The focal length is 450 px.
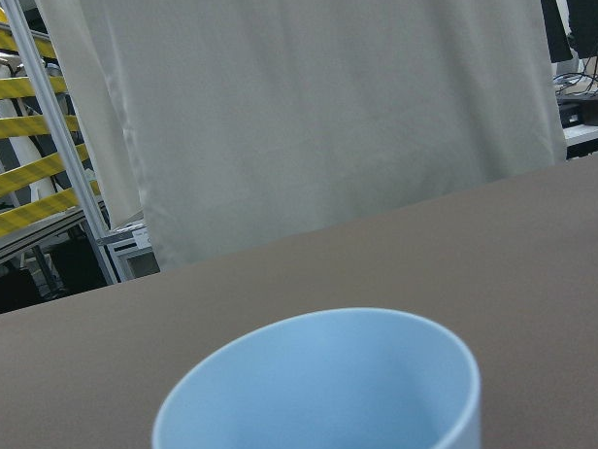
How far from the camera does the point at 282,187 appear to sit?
1.136m

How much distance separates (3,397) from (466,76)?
1.061 m

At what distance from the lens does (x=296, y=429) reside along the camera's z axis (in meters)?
0.175

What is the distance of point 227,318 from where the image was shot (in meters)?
0.379

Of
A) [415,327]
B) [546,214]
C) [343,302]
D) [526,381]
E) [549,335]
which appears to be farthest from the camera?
[546,214]

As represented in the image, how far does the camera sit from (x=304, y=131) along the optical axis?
1.110m

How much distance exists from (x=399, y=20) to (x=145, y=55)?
60.4 cm

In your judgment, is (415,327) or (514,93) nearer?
(415,327)

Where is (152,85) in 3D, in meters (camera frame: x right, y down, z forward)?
(-0.350, -0.334, 1.083)

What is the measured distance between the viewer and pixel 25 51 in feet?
3.518

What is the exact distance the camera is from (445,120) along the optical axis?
1.094 m

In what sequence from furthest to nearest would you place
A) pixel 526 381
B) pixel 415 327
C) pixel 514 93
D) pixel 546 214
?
pixel 514 93 > pixel 546 214 > pixel 526 381 > pixel 415 327

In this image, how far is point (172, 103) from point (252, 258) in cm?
70.6

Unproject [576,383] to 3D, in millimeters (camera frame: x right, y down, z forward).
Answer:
(123, 71, 200)

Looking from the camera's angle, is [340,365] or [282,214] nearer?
[340,365]

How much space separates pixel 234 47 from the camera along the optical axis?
3.506 ft

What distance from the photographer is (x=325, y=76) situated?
3.568 feet

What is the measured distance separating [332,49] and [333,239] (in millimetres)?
717

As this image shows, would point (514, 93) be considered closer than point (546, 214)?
No

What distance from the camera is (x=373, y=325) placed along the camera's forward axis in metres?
0.171

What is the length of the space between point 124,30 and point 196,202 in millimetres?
434

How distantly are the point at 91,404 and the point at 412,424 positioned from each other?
23.4cm

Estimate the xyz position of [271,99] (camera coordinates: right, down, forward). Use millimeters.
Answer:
(-67, -303, 1095)
